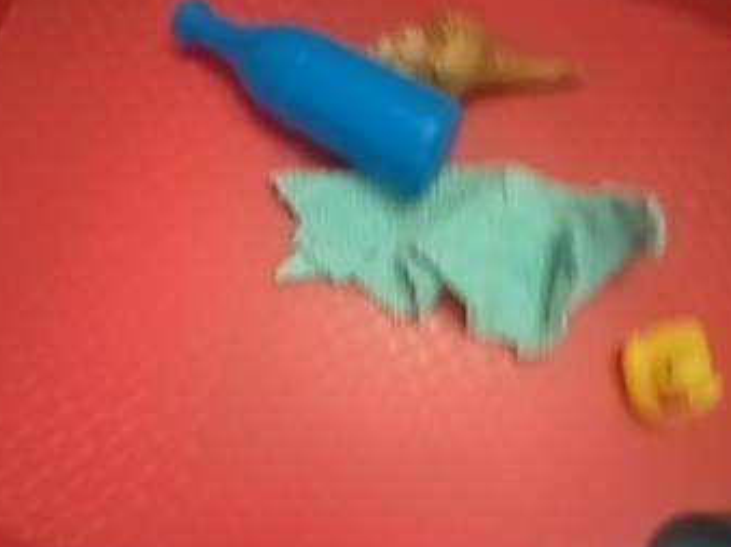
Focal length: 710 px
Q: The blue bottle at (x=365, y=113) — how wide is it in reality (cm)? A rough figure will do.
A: 3 centimetres
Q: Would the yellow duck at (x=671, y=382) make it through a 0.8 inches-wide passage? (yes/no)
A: no
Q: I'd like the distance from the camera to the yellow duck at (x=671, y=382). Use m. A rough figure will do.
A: 0.24 metres
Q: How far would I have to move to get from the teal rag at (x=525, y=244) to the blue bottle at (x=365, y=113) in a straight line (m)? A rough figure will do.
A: 0.07 metres
